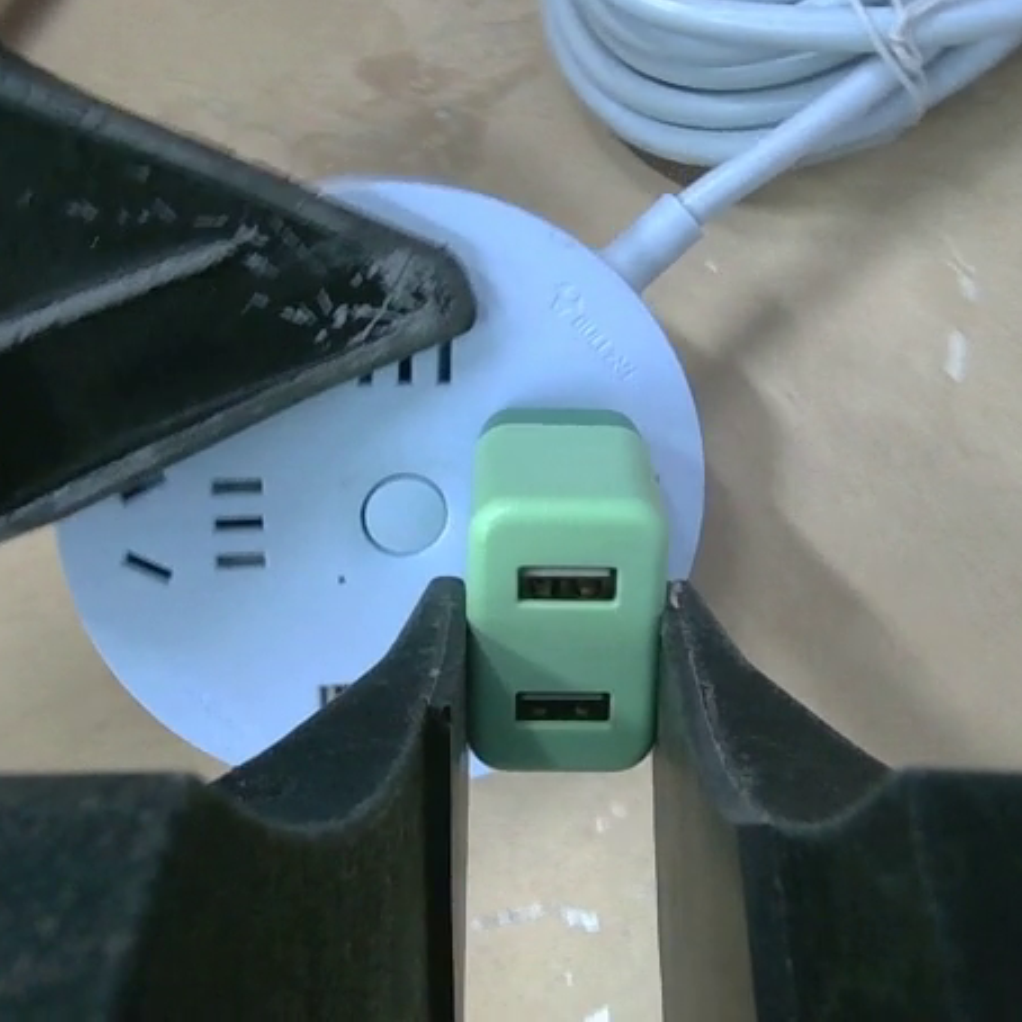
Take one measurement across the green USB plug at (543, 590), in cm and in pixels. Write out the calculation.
True size ≈ 2.5 cm
Edge pixels: (467, 590), (665, 590)
Size in the image = 665 − 467 = 198 px
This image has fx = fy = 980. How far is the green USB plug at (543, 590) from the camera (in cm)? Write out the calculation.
Depth = focal length × true size ÷ size in the image = 980 × 2.5 ÷ 198 = 12.4 cm
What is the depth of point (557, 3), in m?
0.207
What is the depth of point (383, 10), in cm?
24.9
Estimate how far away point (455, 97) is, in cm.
23.9
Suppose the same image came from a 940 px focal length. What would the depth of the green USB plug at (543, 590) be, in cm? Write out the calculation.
Depth = focal length × true size ÷ size in the image = 940 × 2.5 ÷ 198 = 11.9 cm
